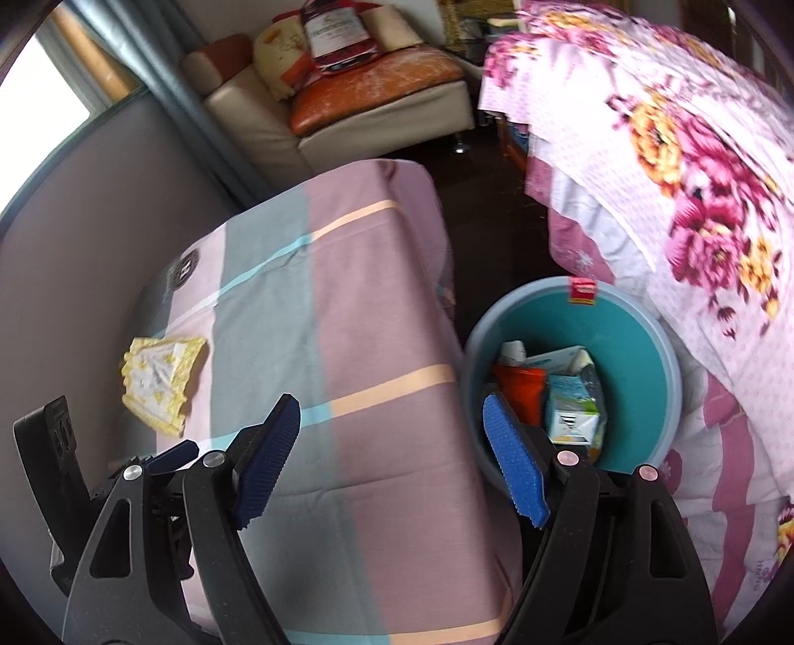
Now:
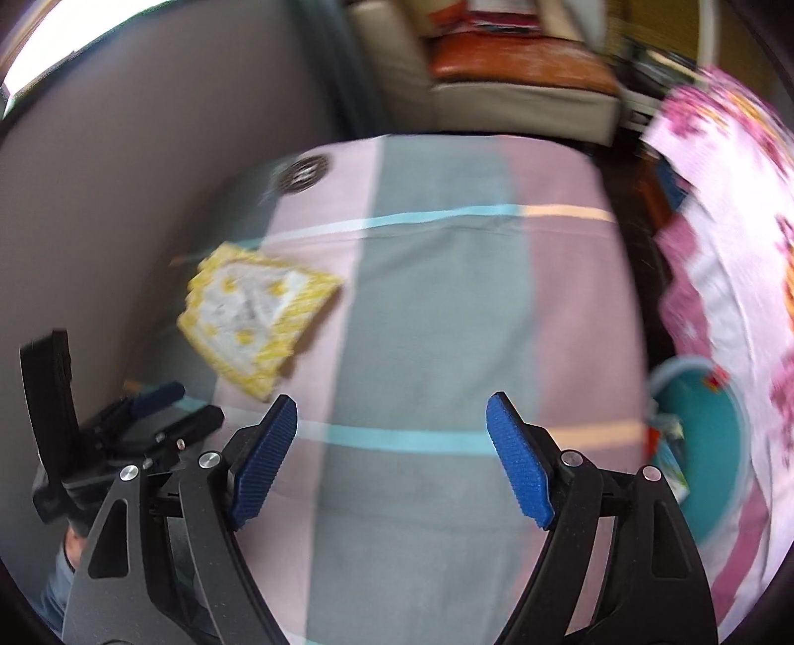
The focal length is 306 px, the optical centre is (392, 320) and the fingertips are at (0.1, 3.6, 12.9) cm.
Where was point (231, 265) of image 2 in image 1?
[141, 351]
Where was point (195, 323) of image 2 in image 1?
[132, 398]
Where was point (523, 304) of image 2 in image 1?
[309, 310]
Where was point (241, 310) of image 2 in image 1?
[152, 379]
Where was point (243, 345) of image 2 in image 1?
[159, 403]
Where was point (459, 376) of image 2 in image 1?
[273, 379]
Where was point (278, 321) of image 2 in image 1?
[172, 379]
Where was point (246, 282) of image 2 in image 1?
[151, 359]
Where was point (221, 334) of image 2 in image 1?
[147, 400]
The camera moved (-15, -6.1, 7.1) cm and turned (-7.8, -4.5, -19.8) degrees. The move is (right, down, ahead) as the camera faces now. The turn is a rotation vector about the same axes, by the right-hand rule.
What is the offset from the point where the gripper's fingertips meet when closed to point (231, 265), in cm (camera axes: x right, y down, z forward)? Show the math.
Same point in image 1: (141, 351)
Lens distortion: too large to triangulate
Depth by eye ~ 25.8 cm
Right of the camera ~ -15.3 cm
Down from the camera ~ -5.2 cm
From the fingertips = (right, down, depth) - fingertips = (-15.3, -5.2, 25.8) - (0.1, 3.6, 12.9) = (-15.4, -8.8, 12.9) cm
Between the fingers? no
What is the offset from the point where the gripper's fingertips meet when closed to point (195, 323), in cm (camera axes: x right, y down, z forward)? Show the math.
Same point in image 1: (132, 398)
Lens distortion: too large to triangulate
Depth by eye ~ 25.6 cm
Right of the camera ~ -19.4 cm
Down from the camera ~ 0.3 cm
From the fingertips = (right, down, depth) - fingertips = (-19.4, 0.3, 25.6) - (0.1, 3.6, 12.9) = (-19.5, -3.3, 12.7) cm
Between the fingers? no
